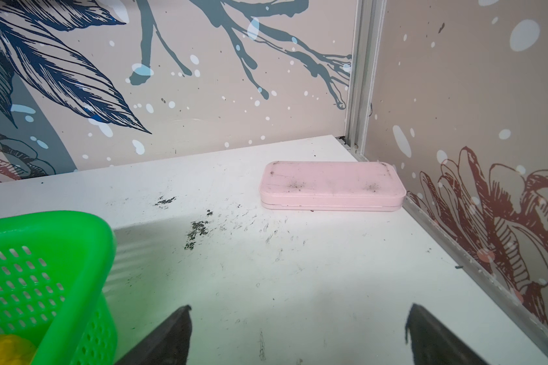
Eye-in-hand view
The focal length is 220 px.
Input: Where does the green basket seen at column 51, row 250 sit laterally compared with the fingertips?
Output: Left 7.2 inches.
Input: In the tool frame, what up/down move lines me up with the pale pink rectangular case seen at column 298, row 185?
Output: Down 1.7 inches.
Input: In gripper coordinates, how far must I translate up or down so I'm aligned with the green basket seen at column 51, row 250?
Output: Down 0.9 inches.
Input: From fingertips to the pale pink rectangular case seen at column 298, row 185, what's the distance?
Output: 8.6 inches.
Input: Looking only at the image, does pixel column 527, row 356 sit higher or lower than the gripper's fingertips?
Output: Lower.
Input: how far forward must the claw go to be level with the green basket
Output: 2.6 inches.
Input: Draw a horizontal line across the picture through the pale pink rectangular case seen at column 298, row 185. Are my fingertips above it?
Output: No.
